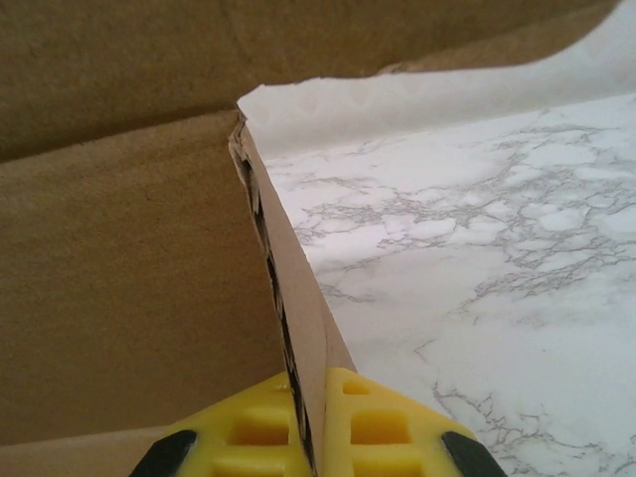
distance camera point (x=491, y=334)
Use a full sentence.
The photo places point (x=491, y=334) at a depth of 9 inches.

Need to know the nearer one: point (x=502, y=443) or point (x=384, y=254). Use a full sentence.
Of the two, point (x=502, y=443) and point (x=384, y=254), the one nearest the camera is point (x=502, y=443).

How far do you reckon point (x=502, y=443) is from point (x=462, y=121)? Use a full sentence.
The direct distance between point (x=502, y=443) and point (x=462, y=121) works out to 15 inches.

